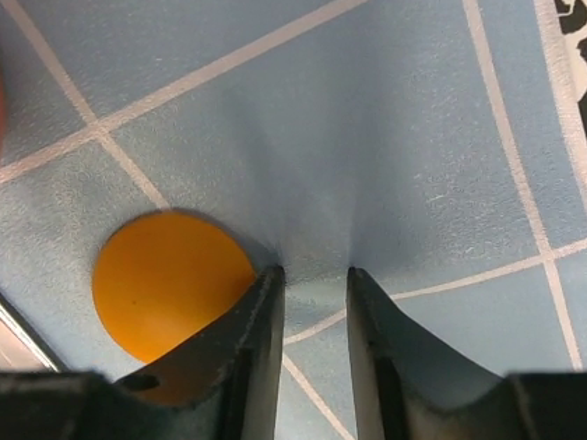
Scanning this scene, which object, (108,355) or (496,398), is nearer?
(496,398)

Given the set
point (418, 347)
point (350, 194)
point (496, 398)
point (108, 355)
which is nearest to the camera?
point (496, 398)

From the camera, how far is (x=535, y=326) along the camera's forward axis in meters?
0.17

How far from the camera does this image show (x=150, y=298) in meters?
0.14

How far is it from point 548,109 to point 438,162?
29mm

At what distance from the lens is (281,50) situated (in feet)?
0.38

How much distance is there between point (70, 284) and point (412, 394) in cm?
10.8

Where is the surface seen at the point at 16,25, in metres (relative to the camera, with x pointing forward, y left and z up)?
(0.110, 0.055, 0.039)

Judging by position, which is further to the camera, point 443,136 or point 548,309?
point 548,309

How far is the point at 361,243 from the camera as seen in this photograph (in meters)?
0.15

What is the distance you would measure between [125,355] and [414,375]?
0.355 feet

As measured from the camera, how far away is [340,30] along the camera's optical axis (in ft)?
0.38

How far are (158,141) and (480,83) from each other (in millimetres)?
75

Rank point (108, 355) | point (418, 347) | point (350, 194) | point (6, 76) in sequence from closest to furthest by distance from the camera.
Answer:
point (418, 347), point (6, 76), point (350, 194), point (108, 355)

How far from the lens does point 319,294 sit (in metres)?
0.16

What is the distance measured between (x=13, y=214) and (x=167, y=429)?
0.11 m

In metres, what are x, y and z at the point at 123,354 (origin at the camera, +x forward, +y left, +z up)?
(0.162, 0.049, -0.039)

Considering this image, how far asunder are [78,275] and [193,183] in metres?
0.04

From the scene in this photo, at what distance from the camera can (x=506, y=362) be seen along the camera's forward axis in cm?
17.9

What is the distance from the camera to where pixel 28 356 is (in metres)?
0.16

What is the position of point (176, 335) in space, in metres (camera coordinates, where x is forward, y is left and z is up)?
(0.146, 0.031, -0.031)

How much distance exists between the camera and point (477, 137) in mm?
131

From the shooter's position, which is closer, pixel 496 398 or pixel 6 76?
pixel 496 398
